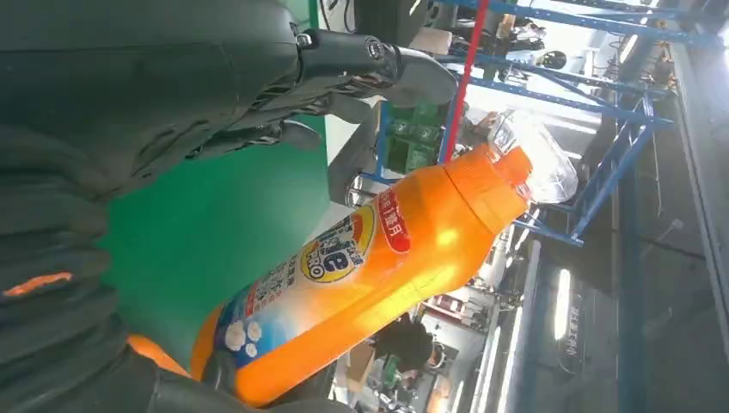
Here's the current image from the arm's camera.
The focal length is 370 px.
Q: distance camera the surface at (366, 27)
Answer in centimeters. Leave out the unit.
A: 71.0
